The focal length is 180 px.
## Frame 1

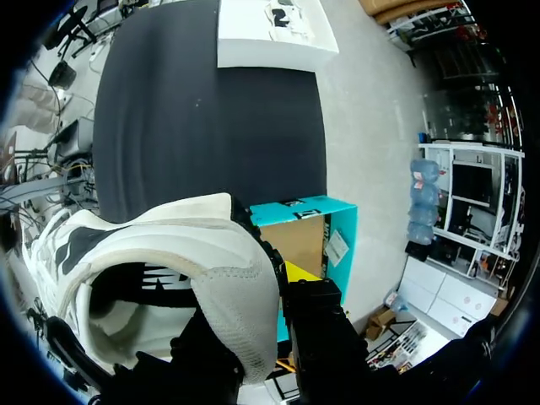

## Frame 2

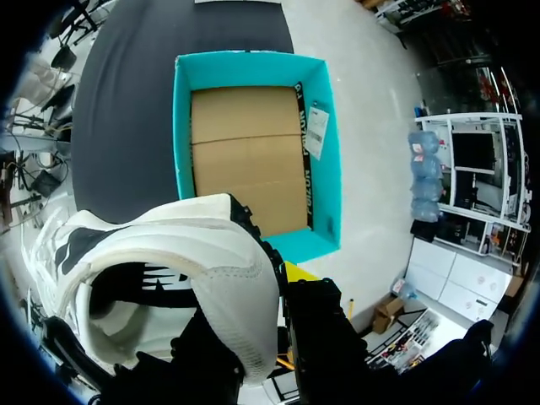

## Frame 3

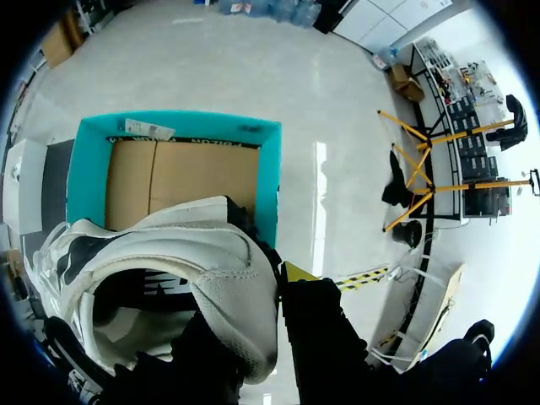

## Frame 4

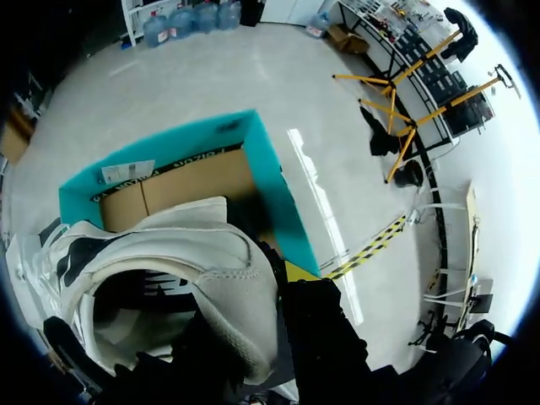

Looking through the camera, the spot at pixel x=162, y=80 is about 3.7 ft away.
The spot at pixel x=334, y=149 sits 4.7 ft from the camera.
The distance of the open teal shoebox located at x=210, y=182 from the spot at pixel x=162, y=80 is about 5.0 ft.
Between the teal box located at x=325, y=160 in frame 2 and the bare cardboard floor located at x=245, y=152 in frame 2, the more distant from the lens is the bare cardboard floor.
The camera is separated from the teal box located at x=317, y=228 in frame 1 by 1.8 ft.
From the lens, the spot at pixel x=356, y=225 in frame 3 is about 4.7 ft away.
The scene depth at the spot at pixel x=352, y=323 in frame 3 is 4.7 ft.
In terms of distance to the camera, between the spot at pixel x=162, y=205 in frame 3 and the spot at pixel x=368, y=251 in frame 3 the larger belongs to the spot at pixel x=368, y=251 in frame 3.
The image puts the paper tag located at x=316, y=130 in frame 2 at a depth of 1.2 ft.
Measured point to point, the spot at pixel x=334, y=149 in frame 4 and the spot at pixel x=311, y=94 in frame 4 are 1.9 ft apart.
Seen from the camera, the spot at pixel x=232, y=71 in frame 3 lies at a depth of 3.8 ft.
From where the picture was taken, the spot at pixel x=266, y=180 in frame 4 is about 1.0 ft away.
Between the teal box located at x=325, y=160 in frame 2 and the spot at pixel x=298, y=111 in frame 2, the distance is 0.6 ft.
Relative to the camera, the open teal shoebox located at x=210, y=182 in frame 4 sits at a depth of 1.2 ft.
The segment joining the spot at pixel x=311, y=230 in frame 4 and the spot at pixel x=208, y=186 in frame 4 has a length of 3.4 ft.
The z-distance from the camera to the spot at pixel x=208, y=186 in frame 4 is 1.2 ft.
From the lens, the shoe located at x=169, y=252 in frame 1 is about 0.2 ft away.
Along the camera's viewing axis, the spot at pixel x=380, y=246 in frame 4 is 4.6 ft out.
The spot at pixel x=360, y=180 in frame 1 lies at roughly 5.1 ft from the camera.
